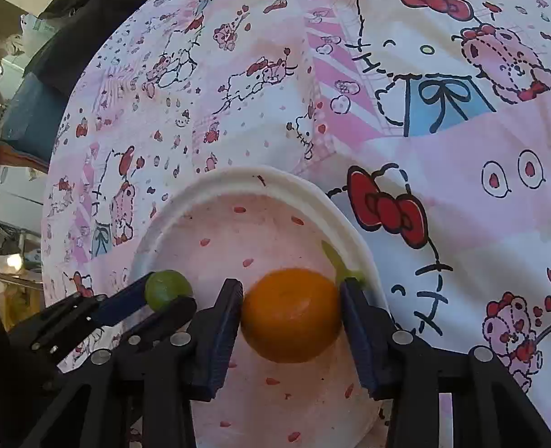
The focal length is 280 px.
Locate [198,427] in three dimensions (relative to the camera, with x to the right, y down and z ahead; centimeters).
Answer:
(-5.6, 14.3, 15.4)

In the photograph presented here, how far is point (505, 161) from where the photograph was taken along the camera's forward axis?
0.092 meters

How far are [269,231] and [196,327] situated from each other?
8.9cm

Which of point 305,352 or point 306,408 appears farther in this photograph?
point 306,408

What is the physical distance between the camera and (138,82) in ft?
1.024

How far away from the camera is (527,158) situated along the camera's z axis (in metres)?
0.085

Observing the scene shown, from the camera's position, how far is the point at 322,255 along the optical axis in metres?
0.141

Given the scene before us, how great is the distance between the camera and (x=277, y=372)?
14.8 centimetres

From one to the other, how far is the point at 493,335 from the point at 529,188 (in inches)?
2.64

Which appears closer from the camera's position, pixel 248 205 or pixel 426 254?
pixel 426 254

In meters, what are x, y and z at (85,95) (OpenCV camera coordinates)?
(-0.308, -0.201, 0.337)

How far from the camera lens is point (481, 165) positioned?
0.098 meters

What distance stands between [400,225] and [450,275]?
0.033 meters

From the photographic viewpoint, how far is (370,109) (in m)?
0.131

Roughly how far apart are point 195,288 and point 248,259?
51mm

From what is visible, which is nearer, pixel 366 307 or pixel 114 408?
pixel 114 408

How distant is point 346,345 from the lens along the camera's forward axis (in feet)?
0.405

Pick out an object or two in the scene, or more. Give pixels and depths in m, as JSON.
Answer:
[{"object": "round orange tangerine", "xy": [291, 315], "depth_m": 0.097}]
